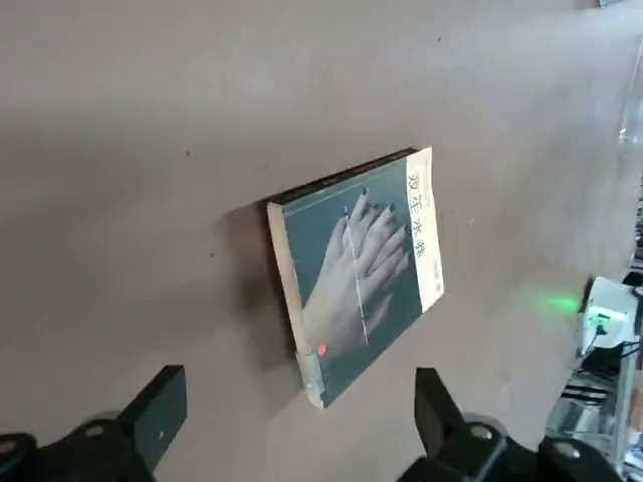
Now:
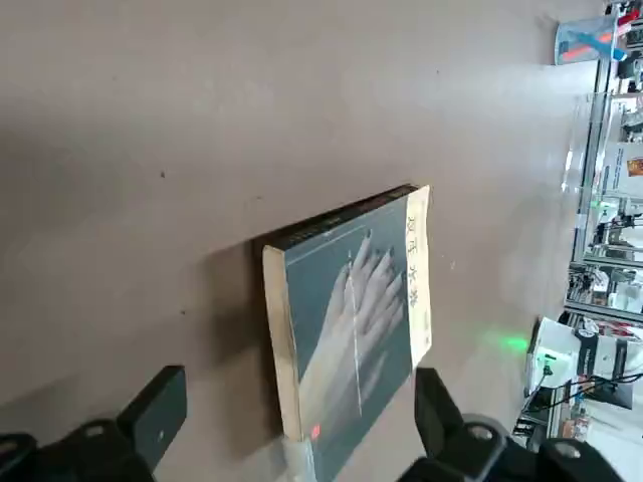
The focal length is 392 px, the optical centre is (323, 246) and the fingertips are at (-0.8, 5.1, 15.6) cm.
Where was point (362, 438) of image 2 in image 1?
[370, 362]
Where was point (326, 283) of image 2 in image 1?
[323, 232]
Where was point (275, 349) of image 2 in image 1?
[283, 284]
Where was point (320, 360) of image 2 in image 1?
[322, 294]
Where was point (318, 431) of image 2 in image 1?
[324, 350]
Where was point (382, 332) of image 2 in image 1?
[386, 276]
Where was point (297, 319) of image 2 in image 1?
[297, 259]
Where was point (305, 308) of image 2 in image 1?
[305, 252]
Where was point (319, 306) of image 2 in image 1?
[319, 251]
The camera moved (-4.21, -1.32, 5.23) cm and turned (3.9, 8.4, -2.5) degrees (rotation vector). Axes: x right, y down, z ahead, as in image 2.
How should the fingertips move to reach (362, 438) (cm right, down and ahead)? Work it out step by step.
Match in image 1: (370, 362)
Lens distortion: small
With the camera's turn undone = (370, 362) rotated by (-3.9, -8.4, 2.5) degrees = (307, 392)
Parallax in x = 307 − 362 = -55 px
Pixels from centre = 307 − 323 = -16 px
Depth = (focal length × move right − pixels from centre × move ahead) / parallax = (392 × (-4.21) − (-16) × 5.23) / (-55) = (-1650.32 − (-83.68)) / (-55) = -1566.64 / (-55) = 28.5 cm
Right of the camera ≈ 2.9 cm
Down from the camera ≈ 14.1 cm
Offset = (right, down, depth) − fingertips = (2.9, 14.1, 28.5) − (-0.8, 5.1, 15.6) = (3.7, 9.0, 12.9) cm
Between the fingers? no
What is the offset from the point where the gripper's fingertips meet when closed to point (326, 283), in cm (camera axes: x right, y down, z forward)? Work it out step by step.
Match in image 1: (323, 232)
Lens distortion: small
With the camera's turn undone = (323, 232) rotated by (-3.9, -8.4, 2.5) degrees = (265, 257)
Parallax in x = 265 − 326 = -61 px
Pixels from centre = 265 − 323 = -58 px
Depth = (focal length × move right − pixels from centre × move ahead) / parallax = (392 × (-4.21) − (-58) × 5.23) / (-61) = (-1650.32 − (-303.34)) / (-61) = -1346.98 / (-61) = 22.1 cm
Right of the camera = (x − centre x) × depth / focal length = (326 − 323) × 22.1 / 392 = 0.2 cm
Down from the camera = (y − centre y) × depth / focal length = (283 − 246) × 22.1 / 392 = 2.1 cm
Offset = (right, down, depth) − fingertips = (0.2, 2.1, 22.1) − (-0.8, 5.1, 15.6) = (1.0, -3.0, 6.5) cm
Between the fingers? no
